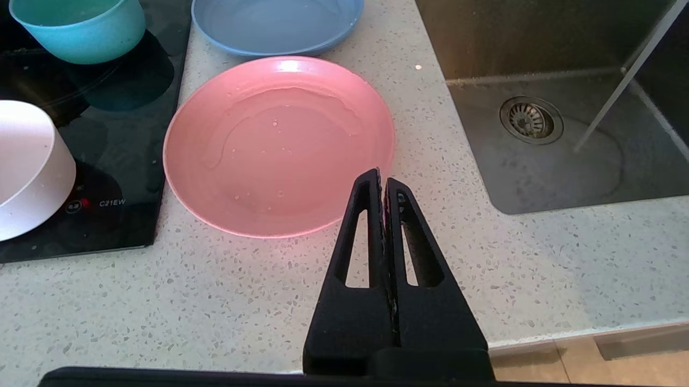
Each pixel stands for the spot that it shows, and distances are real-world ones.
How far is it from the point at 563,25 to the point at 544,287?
594mm

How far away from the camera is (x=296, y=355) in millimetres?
239

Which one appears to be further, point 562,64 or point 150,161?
point 562,64

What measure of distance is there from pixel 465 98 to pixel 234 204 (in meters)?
0.54

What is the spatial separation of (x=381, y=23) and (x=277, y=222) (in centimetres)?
30.2

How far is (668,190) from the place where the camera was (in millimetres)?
570

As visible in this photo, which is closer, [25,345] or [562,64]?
[25,345]

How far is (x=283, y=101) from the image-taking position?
361mm

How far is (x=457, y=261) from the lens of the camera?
0.27 meters

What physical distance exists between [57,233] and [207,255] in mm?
124

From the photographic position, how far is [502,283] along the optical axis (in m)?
0.26

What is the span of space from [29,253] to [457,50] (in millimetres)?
677

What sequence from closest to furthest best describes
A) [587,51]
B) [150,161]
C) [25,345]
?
[25,345], [150,161], [587,51]

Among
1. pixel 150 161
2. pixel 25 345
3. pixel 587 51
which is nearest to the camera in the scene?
pixel 25 345

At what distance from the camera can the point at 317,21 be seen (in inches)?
16.95

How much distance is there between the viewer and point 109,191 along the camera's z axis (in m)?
0.30

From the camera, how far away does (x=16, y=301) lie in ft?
0.85

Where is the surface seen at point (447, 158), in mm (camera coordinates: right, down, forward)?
(95, -32, 323)

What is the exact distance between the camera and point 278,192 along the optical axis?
303 millimetres

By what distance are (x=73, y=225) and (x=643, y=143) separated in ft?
2.75

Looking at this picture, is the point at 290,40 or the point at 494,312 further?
the point at 290,40

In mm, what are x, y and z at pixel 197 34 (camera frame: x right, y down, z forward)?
(-177, -192, 423)

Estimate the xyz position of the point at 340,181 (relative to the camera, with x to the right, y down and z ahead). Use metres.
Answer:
(-0.003, -0.011, 0.303)
